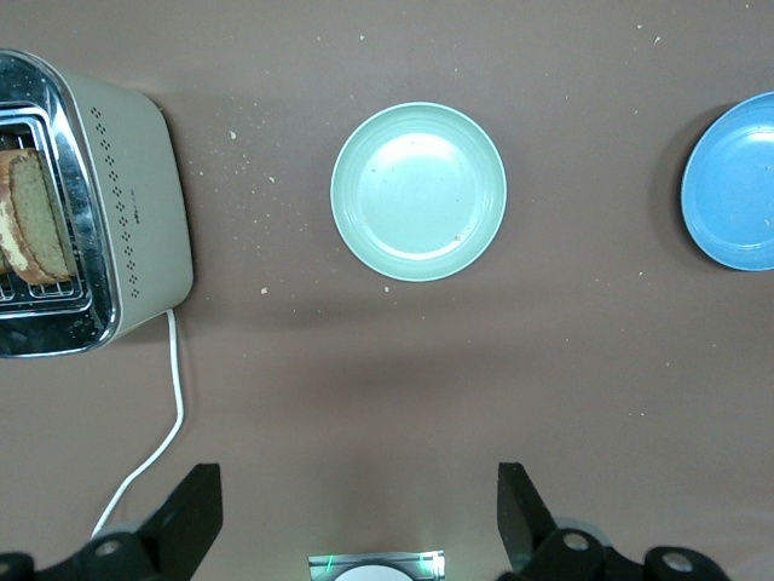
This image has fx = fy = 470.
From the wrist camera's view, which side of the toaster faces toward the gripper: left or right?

right

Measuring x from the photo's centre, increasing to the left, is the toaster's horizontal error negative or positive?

positive

